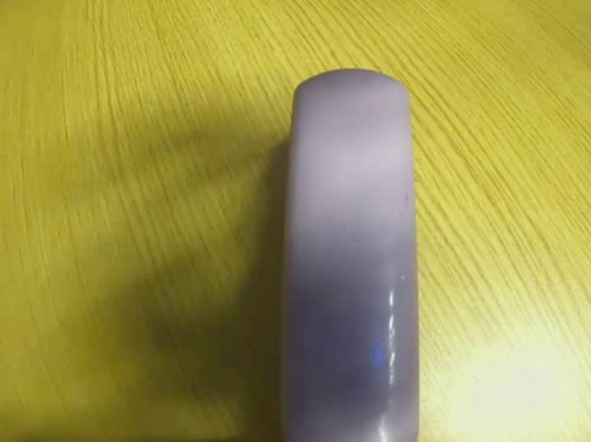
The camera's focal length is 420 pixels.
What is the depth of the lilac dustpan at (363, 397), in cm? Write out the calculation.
Physical size ≈ 3.4 cm
Opposite edges: (283, 397), (416, 397)
Size in pixels = 416 - 283 = 133 px
Distance = focal length × physical size / size in pixels = 420 × 3.4 / 133 = 10.7 cm
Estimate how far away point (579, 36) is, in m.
0.194
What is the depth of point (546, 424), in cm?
13.8
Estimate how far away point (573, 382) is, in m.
0.142
